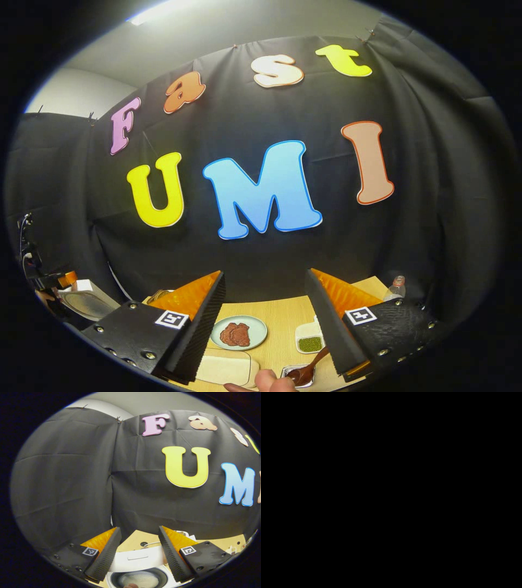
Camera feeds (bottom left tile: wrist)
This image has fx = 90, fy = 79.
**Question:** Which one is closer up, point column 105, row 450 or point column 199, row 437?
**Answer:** point column 199, row 437

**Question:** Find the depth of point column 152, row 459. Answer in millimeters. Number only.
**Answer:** 619

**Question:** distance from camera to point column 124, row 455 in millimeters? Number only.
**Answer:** 763

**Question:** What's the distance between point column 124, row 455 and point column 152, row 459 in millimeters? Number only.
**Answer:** 285

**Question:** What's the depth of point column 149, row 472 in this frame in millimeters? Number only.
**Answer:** 611

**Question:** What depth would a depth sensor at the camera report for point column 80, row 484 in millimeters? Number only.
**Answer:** 617

